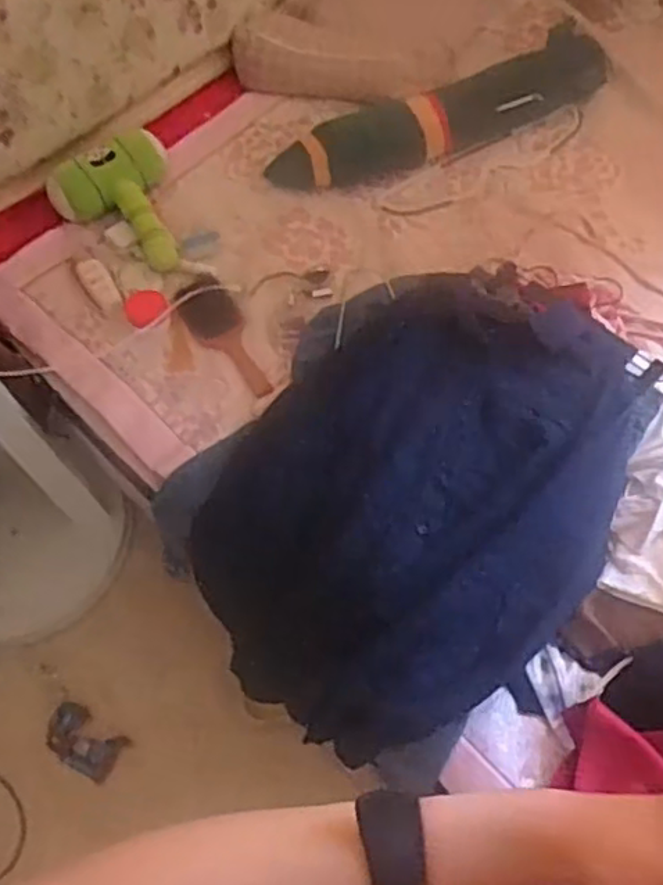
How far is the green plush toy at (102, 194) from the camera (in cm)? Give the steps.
Edge pixels: (150, 132), (150, 267)
Physical size ≈ 21.4 cm
Size in pixels = 267 - 132 = 135 px
Focal length ≈ 790 px
Distance from the camera = focal length · physical size / size in pixels = 790 · 21.4 / 135 = 125.2 cm
